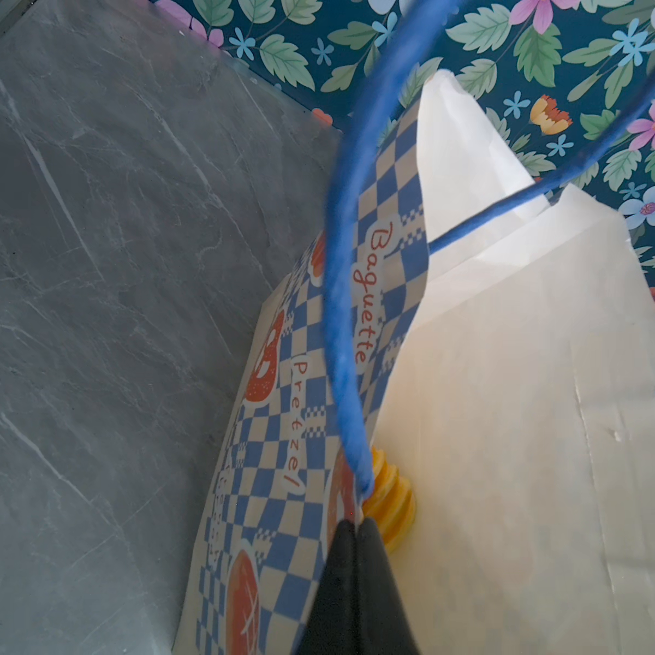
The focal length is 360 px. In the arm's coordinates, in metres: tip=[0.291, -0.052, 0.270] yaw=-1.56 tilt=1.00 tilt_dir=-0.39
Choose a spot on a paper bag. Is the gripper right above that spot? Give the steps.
Paper bag: at (578, 435)
Going straight down, the gripper lands at: (285, 531)
Error right in the picture ~ 0.149 m
Error up in the picture ~ 0.039 m
Picture right, in the arm's axes = (cos(yaw), sin(yaw)) = (cos(-1.56), sin(-1.56)) = (0.011, -1.000)
Picture up, in the arm's axes = (-sin(yaw), cos(yaw)) = (1.000, 0.011)
Move = error right * picture right + error up * picture up = 0.149 * (0.011, -1.000) + 0.039 * (1.000, 0.011) = (0.041, -0.149) m
Goal = tip + move = (0.291, -0.052) + (0.041, -0.149) = (0.332, -0.201) m
Length of the move = sqrt(0.041**2 + (-0.149)**2) = 0.155 m
Lined up (within 0.02 m)? 0.155 >= 0.02, so no
